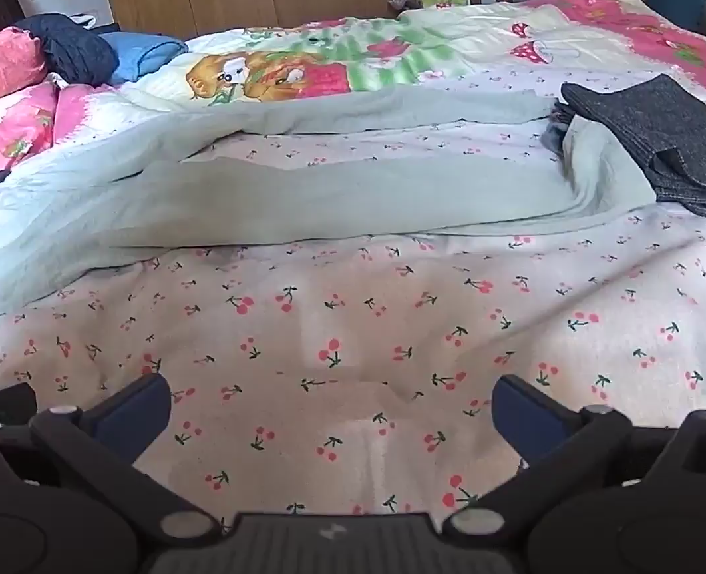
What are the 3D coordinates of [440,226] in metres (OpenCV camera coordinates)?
(0.068, -0.046, 0.381)

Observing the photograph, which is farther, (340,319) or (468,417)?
(340,319)

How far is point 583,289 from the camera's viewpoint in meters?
0.300

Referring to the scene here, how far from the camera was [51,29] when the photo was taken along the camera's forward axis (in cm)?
85.6

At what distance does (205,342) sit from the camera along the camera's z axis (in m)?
0.296

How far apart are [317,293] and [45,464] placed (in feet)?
0.804

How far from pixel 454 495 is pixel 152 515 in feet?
0.571

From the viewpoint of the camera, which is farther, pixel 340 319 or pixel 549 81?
pixel 549 81

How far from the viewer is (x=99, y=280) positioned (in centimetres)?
37.6

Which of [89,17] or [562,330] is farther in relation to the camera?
[89,17]

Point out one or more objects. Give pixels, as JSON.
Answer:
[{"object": "folded dark grey garment", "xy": [678, 147]}]

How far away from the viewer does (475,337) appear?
0.905 feet

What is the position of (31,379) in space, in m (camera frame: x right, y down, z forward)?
(-0.225, 0.069, 0.292)

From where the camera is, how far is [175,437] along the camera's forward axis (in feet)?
0.772

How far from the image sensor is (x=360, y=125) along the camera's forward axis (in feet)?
1.852

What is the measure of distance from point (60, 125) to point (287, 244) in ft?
2.139

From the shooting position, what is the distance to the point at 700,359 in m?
0.217
